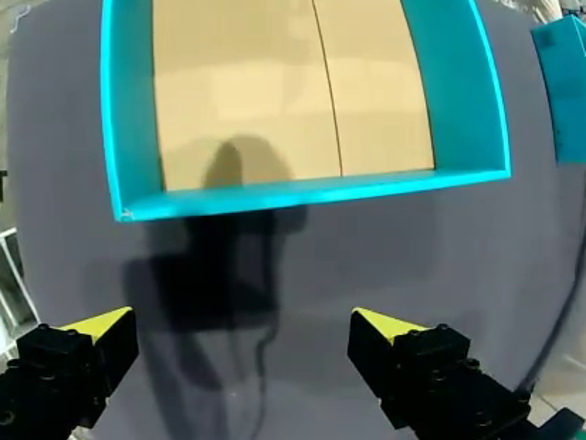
(1) So how far away from us is the point at <257, 0> in this picture? Measure in mm.
Solution: Depth: 303 mm.
(2) Determine whether the point at <298, 84> is positioned farther from the camera than the point at <383, 271>. Write 1 for yes and 0 for no.
Solution: 0
(3) What's the camera depth reading for the point at <144, 365>? Measure in mm.
Solution: I'd say 350 mm.
